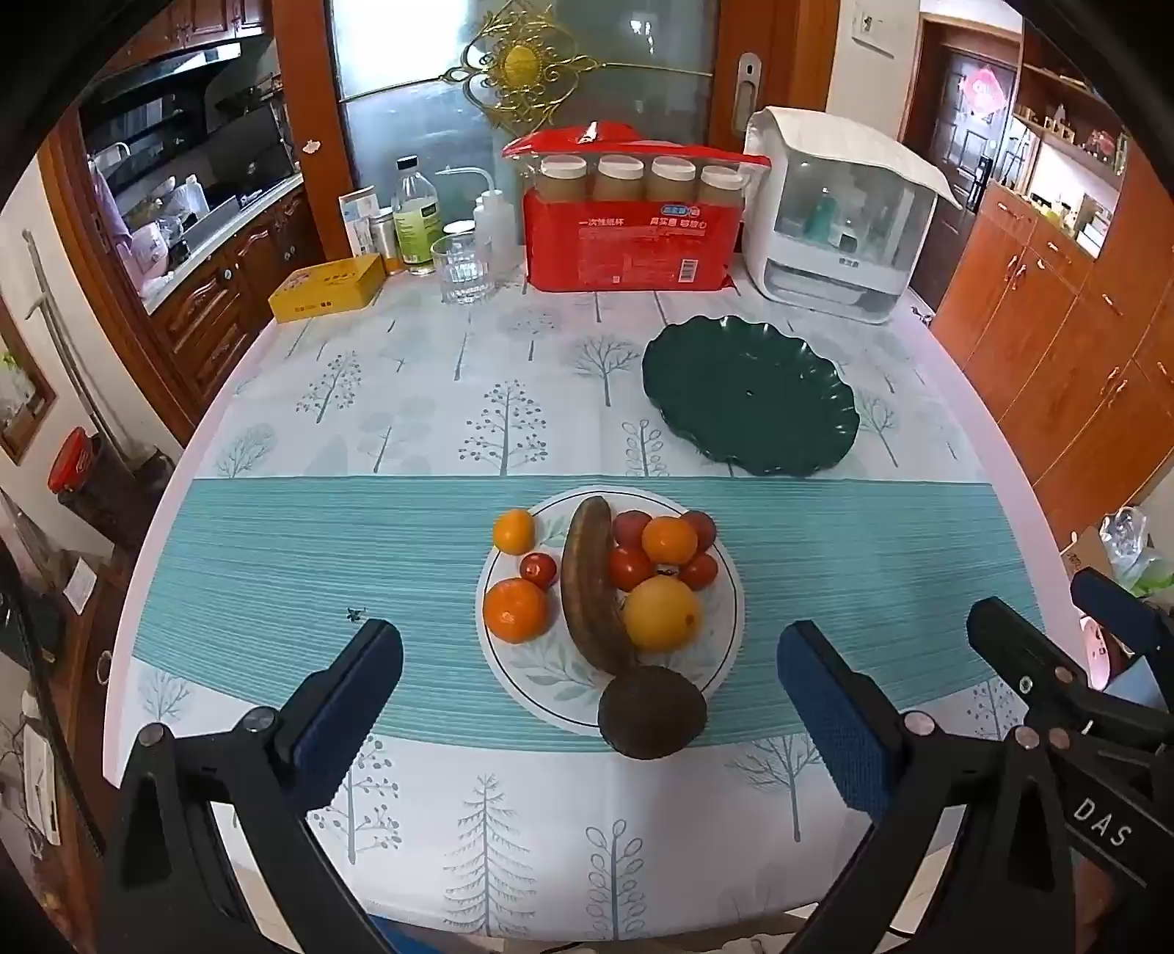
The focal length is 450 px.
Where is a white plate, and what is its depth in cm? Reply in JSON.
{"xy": [544, 674], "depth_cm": 30.0}
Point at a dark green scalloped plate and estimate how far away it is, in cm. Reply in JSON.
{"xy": [731, 385], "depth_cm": 46.0}
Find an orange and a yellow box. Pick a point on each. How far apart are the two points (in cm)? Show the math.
Orange: pixel (515, 610), depth ≈ 29.2 cm
Yellow box: pixel (348, 282), depth ≈ 54.4 cm
Offset across the image ≈ 49.2 cm
Depth offset = 54.4 - 29.2 = 25.2 cm
Straight-line distance = √(offset across the image² + depth offset²) = √(49.2² + 25.2²) = 55.3 cm
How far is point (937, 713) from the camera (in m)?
0.261
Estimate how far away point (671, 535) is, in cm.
31.0
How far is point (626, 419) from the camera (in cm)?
43.9
